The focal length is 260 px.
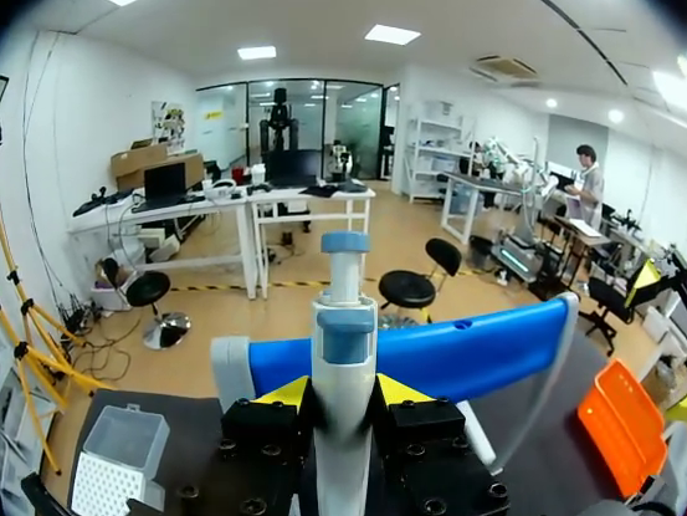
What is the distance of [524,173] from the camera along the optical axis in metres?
2.053

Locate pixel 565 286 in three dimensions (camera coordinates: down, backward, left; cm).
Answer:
(25.1, -210.2, -242.1)

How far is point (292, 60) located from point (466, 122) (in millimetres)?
3484

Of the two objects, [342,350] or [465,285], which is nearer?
[342,350]

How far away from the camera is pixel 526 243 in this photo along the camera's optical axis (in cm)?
226.4

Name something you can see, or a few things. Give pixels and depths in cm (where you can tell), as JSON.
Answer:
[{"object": "white tip box", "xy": [117, 459]}, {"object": "blue-railed metal stand", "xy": [466, 352], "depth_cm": 15.2}]

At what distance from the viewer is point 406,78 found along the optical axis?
12.425ft

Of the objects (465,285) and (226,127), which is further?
(226,127)

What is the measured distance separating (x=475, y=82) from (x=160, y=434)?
575.0 centimetres

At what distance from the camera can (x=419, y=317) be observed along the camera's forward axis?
170.4 cm

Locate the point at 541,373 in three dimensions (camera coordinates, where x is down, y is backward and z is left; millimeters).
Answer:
(114, -197, -206)

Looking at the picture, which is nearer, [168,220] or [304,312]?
[304,312]

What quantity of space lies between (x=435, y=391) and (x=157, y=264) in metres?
2.330

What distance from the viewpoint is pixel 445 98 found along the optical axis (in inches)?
153.05

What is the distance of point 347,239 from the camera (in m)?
0.093

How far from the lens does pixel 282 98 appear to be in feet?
8.297

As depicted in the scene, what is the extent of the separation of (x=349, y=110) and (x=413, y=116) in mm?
1634

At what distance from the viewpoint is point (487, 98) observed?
3913 mm
